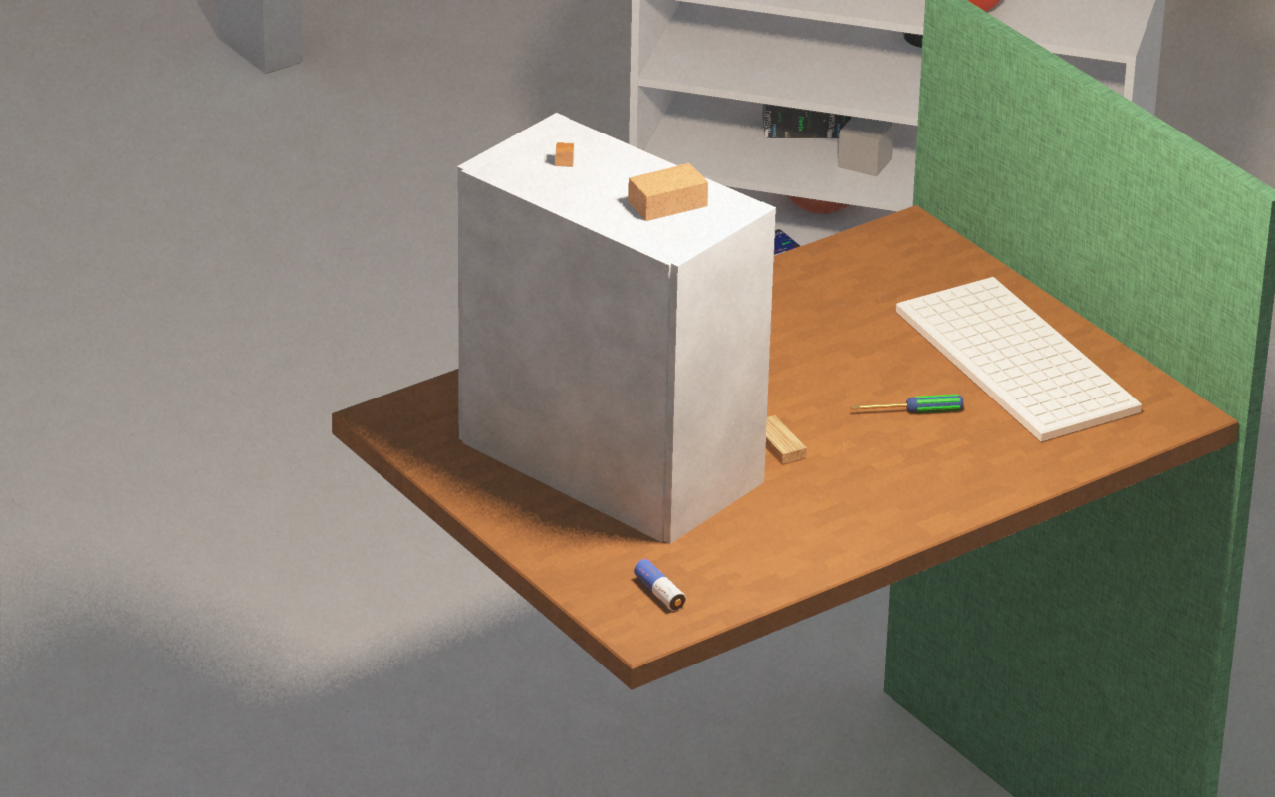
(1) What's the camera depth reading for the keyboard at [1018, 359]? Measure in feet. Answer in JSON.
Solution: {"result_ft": 15.8}
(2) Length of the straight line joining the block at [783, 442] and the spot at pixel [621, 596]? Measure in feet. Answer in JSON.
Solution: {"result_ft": 1.0}
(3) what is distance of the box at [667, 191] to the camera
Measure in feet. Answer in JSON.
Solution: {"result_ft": 14.5}
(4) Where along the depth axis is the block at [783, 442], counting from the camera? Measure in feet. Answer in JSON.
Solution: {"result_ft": 15.3}
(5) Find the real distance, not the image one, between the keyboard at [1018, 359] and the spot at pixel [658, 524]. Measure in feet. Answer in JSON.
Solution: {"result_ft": 1.7}
